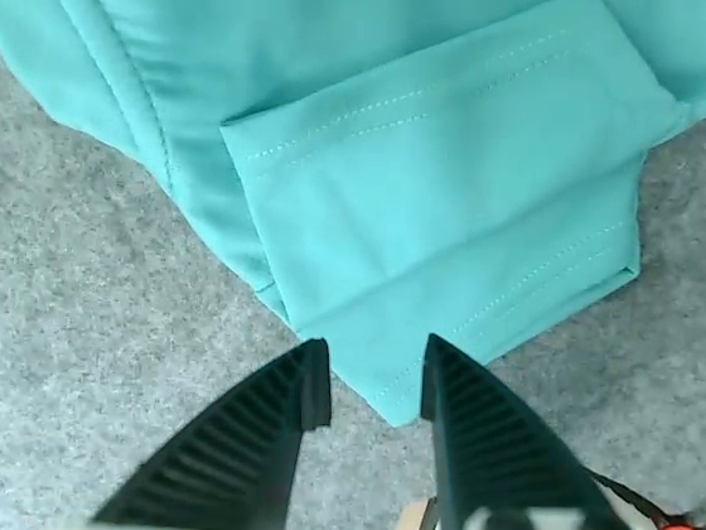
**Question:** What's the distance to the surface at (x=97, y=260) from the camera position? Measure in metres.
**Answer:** 0.20 m

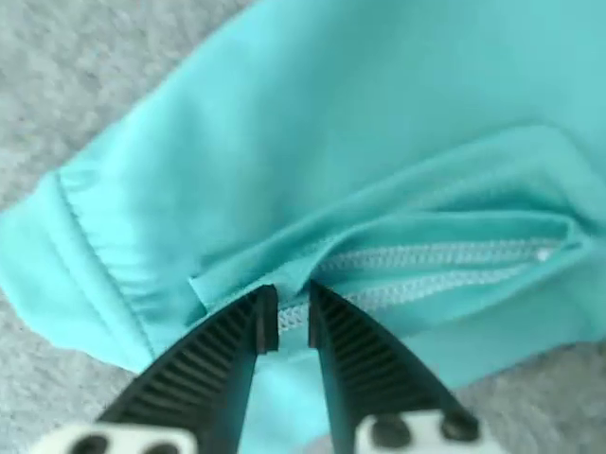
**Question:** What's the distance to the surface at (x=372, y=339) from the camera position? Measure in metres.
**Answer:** 0.10 m

